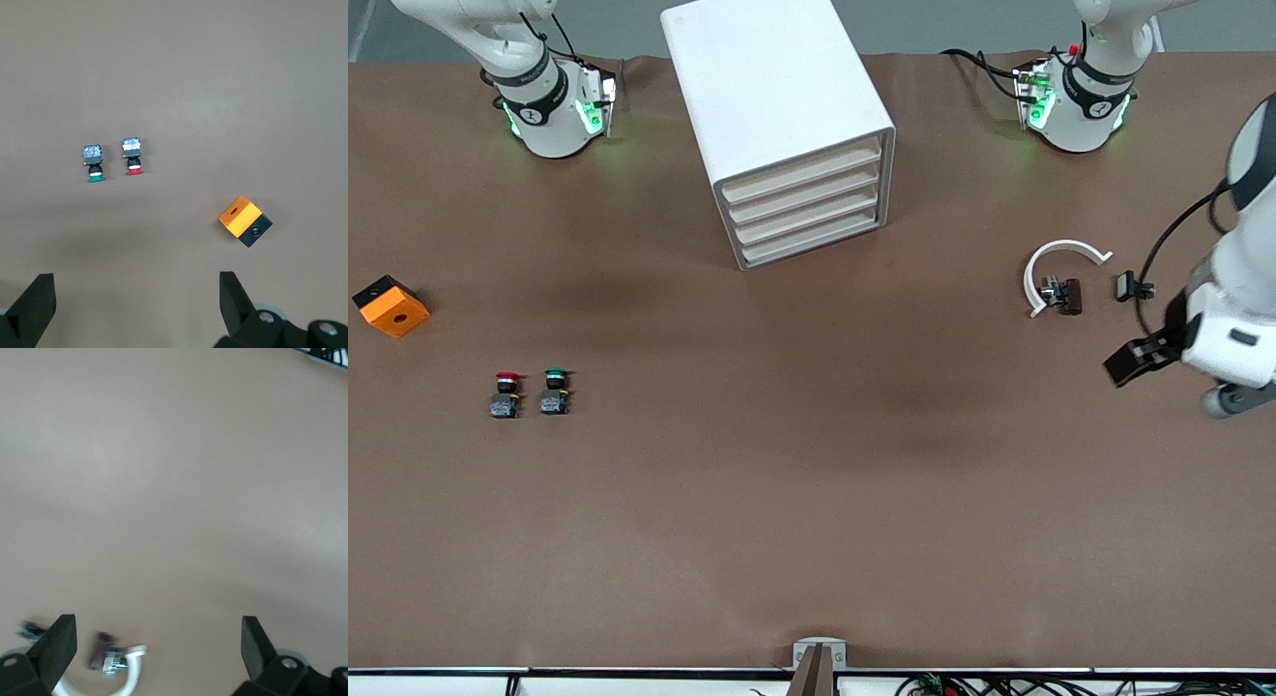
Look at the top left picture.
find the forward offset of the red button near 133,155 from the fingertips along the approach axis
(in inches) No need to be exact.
18
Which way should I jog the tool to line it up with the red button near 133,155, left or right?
left
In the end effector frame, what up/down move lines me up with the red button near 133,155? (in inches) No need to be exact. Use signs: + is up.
2
